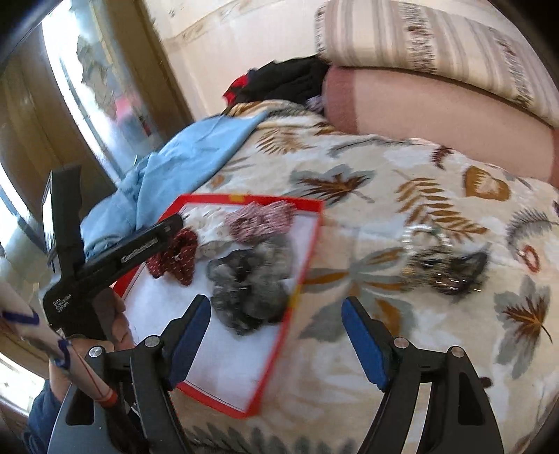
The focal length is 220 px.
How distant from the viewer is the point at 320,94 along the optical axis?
21.09 inches

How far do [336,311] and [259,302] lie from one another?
82 millimetres

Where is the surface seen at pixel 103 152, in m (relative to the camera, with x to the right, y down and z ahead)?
(-0.803, -0.414, 0.695)

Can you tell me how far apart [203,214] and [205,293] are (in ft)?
0.38

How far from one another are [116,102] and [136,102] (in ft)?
0.37

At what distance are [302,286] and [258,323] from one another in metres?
0.07

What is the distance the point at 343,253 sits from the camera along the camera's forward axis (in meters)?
0.25

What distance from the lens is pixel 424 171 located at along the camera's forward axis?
30.8cm

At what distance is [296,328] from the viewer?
8.08 inches

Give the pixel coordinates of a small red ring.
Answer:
[531,258]

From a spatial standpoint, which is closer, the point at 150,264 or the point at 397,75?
the point at 150,264

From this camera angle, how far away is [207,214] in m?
0.29

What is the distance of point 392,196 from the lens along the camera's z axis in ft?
0.95

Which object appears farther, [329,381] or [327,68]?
[327,68]

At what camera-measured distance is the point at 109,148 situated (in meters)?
0.72

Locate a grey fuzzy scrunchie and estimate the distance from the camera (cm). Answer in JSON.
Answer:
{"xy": [252, 283], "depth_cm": 19.6}

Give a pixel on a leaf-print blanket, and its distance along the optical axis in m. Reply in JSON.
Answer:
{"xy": [402, 167], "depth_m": 0.329}

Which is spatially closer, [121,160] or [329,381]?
[329,381]

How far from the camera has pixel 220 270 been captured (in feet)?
0.72

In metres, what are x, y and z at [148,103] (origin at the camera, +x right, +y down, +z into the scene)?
(-0.657, -0.711, 0.790)
